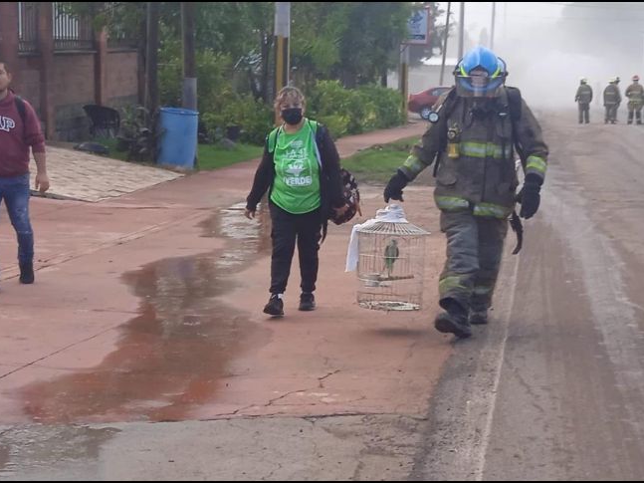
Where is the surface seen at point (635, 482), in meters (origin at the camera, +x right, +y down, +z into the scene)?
(1.36, 1.04, 5.12)

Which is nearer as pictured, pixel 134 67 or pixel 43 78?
pixel 43 78

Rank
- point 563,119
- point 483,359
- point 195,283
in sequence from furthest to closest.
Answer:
1. point 563,119
2. point 195,283
3. point 483,359

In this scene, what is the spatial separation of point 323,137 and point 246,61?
2109 cm

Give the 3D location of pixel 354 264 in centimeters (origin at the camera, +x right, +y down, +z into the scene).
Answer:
(23, 16, 818)

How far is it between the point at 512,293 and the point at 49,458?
4.96 metres

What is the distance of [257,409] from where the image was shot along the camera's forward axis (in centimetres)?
623

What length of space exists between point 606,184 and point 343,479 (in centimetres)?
1416

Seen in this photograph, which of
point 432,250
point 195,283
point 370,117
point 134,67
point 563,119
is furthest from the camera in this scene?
point 563,119

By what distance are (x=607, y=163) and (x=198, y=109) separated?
8795mm

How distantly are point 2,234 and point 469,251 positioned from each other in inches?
247

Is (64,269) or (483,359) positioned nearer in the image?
(483,359)

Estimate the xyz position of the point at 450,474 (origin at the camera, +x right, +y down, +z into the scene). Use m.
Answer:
(0.57, 1.03, 5.25)

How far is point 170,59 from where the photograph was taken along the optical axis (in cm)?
2610

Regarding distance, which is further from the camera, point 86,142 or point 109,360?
point 86,142

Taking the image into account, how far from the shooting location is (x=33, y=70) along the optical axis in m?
21.5

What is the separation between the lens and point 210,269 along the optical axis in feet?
34.8

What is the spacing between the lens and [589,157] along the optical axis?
2398cm

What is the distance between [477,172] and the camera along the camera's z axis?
25.9ft

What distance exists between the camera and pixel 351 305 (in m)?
9.08

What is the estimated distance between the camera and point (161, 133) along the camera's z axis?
63.3 feet

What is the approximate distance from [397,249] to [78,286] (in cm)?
291

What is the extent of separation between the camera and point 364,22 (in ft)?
115
